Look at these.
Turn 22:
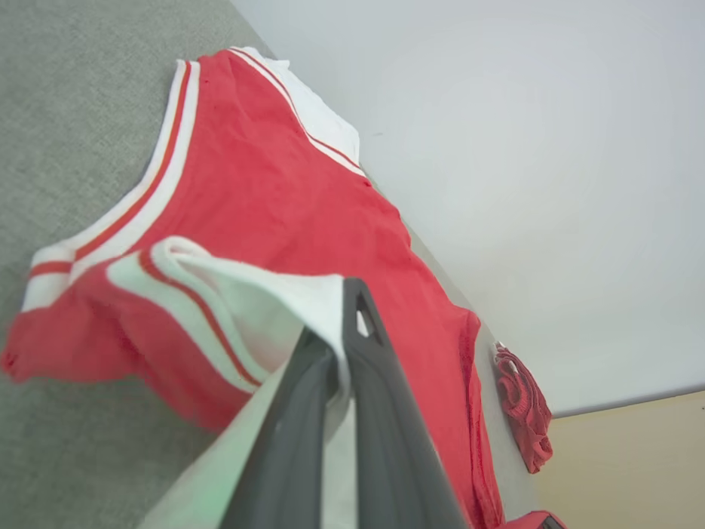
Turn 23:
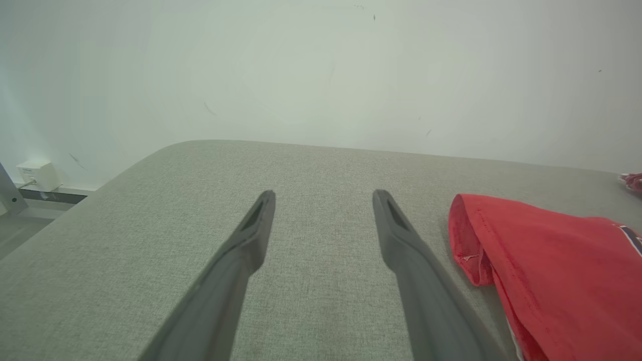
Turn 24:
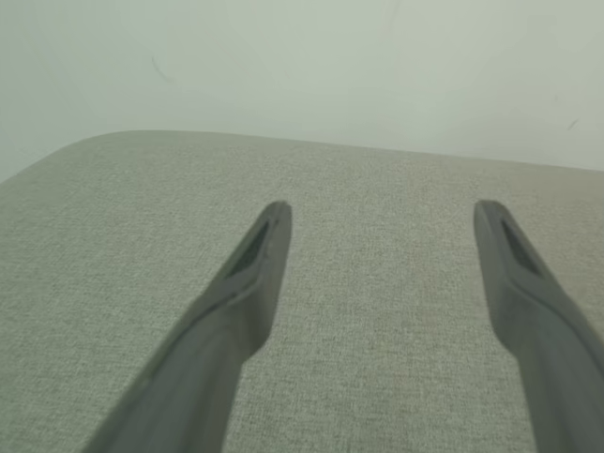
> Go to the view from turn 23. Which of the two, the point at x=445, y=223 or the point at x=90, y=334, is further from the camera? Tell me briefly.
Looks like the point at x=445, y=223.
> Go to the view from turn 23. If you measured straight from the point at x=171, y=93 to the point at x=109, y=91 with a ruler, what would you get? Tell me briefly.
It comes to 18 cm.
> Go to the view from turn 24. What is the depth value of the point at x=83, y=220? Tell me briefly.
36 cm.
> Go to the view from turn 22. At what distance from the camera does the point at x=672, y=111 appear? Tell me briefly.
Around 57 cm.
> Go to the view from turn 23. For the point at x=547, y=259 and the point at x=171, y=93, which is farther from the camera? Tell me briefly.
It's the point at x=171, y=93.
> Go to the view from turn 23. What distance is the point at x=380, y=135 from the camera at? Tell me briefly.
The point at x=380, y=135 sits about 67 cm away.
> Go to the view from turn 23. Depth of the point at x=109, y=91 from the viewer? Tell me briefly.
It's 63 cm away.
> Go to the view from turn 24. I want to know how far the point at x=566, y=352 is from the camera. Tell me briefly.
Around 6 cm.
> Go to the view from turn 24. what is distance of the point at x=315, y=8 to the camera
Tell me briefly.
I'd say 59 cm.
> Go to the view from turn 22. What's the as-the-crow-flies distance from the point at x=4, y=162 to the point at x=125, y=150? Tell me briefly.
Best guess: 5 cm.
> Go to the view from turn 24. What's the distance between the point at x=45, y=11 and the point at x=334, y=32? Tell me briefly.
Just about 39 cm.
